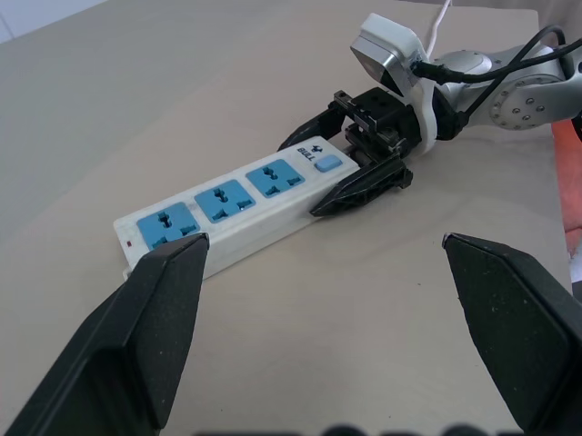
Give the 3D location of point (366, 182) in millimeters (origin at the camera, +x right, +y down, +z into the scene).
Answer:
(56, -28, 273)

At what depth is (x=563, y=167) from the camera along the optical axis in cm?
33.2

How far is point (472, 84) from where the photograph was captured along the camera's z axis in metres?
0.29

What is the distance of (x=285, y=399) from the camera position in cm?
19.5

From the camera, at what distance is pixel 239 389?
198mm

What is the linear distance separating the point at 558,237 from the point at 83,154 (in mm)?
436

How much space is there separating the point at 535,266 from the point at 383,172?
20.9cm

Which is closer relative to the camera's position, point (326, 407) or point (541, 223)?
point (326, 407)

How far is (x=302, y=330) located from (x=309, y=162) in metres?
0.13

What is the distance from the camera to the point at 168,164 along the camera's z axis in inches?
13.61

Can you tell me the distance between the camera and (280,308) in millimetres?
234

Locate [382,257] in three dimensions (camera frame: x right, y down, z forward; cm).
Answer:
(6.6, 2.8, 26.2)

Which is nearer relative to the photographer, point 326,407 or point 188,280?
point 188,280

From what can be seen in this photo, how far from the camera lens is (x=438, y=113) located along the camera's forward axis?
291 mm

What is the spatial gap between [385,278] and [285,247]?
0.07 metres

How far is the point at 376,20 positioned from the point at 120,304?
0.27 metres

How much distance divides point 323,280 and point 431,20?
1.821 ft

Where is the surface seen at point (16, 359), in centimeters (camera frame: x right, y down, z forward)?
(-16.8, 8.6, 21.7)

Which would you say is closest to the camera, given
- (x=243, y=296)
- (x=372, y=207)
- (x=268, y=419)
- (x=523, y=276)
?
(x=523, y=276)

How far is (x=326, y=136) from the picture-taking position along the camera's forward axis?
32.9 centimetres

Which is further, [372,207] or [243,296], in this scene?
[372,207]

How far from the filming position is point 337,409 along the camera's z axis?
191mm

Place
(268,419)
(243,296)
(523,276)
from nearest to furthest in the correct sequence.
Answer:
(523,276), (268,419), (243,296)
